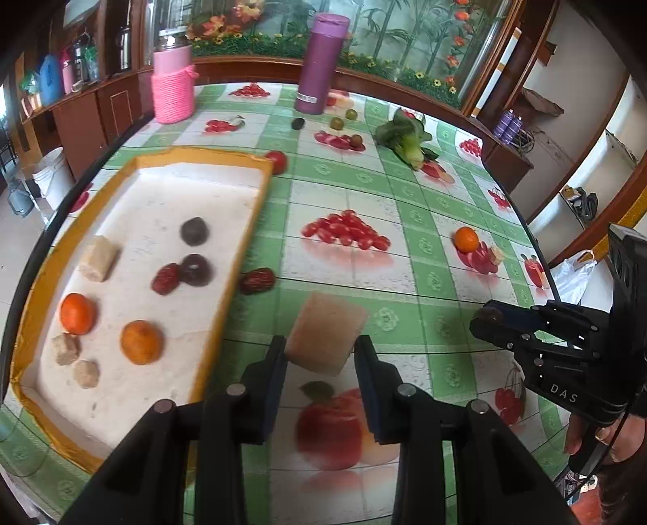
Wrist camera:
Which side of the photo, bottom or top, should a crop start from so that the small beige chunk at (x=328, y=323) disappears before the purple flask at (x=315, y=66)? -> Bottom
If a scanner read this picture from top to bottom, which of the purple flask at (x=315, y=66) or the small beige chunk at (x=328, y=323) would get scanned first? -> The purple flask
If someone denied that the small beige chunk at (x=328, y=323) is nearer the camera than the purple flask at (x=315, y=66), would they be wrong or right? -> Wrong
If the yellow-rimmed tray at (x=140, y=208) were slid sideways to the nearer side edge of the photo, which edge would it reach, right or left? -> Left
